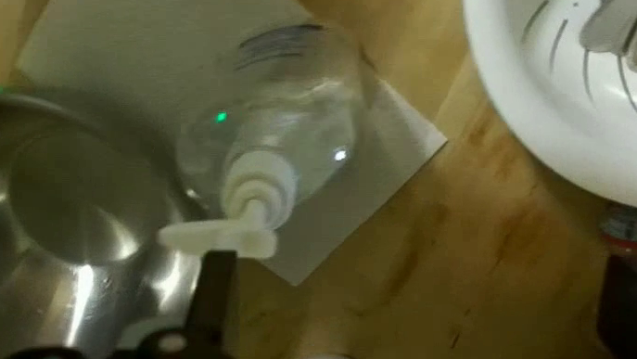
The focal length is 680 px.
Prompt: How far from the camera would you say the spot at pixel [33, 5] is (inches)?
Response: roughly 19.2 inches

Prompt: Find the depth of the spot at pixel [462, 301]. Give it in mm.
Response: roughly 568 millimeters

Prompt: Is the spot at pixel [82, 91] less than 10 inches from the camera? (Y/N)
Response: N

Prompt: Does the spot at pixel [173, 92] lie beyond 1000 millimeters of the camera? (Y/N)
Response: N

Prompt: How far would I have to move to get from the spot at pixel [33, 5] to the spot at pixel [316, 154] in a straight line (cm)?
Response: roughly 28.8 centimeters

